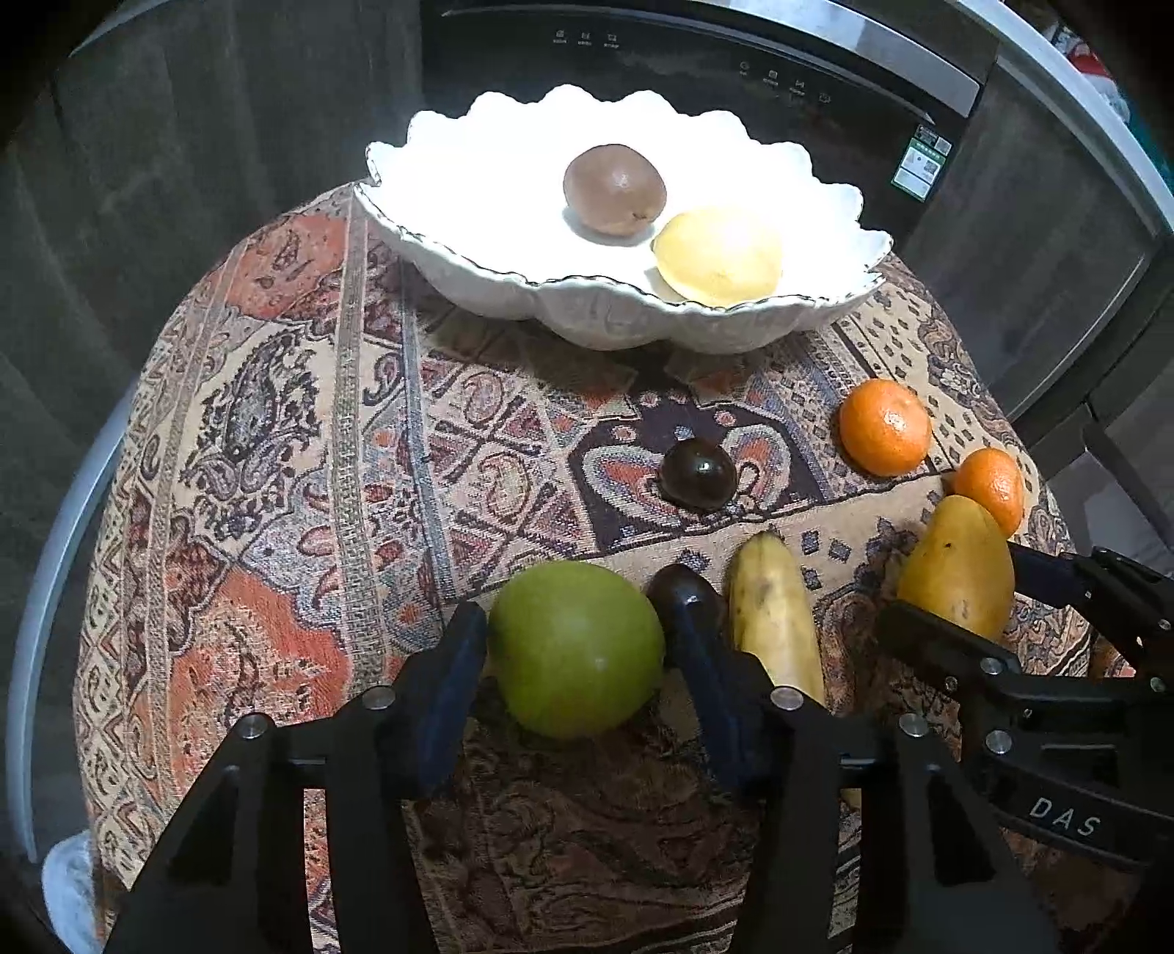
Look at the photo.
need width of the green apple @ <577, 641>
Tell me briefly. Something like 0.043 m.
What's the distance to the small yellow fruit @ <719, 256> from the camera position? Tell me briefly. Looks like 0.170 m.
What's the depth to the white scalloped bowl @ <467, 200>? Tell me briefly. Roughly 0.217 m from the viewpoint.
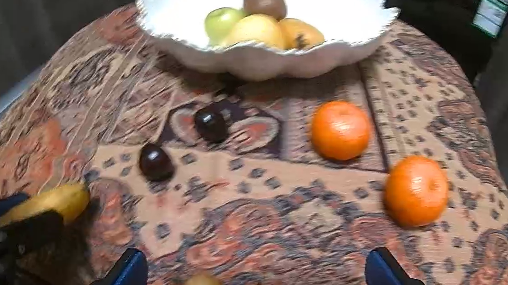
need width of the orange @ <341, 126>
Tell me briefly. Something like 0.044 m.
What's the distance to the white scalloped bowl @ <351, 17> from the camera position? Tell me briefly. Looks like 0.300 m.
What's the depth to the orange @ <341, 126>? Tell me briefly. Roughly 0.188 m from the viewpoint.
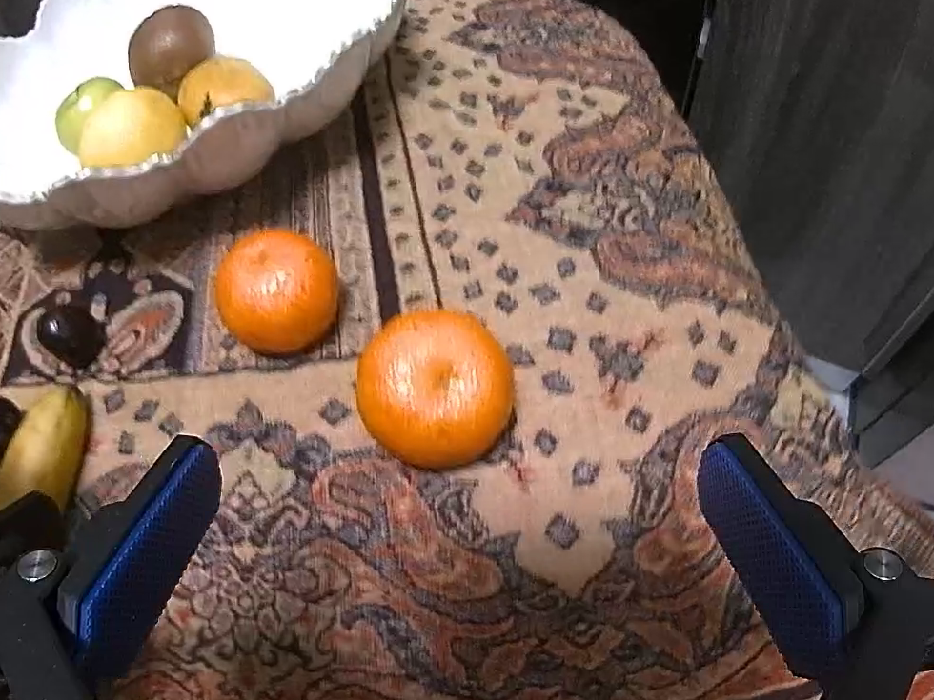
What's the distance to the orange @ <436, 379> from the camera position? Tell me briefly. Looks like 0.163 m.
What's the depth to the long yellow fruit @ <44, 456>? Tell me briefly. Roughly 0.163 m from the viewpoint.
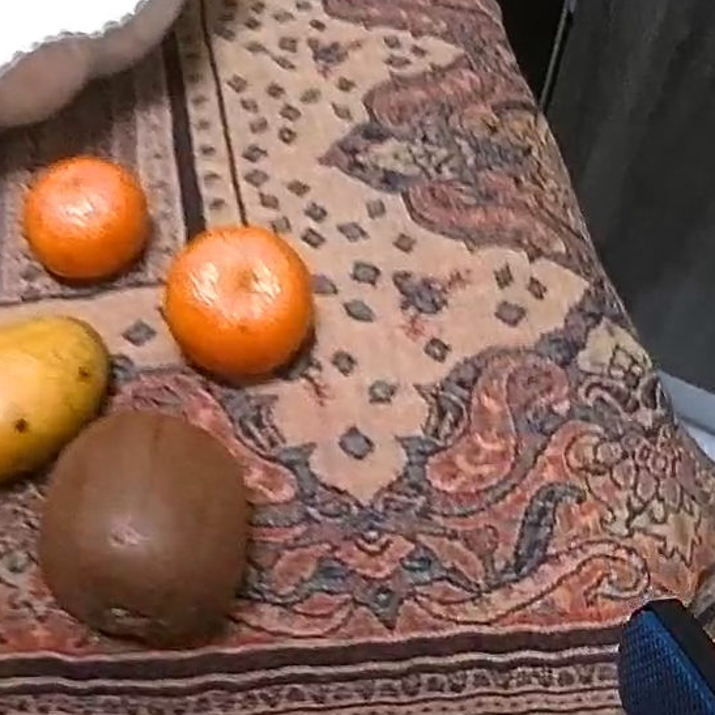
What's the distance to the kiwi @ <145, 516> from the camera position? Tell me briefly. Looks like 0.193 m.
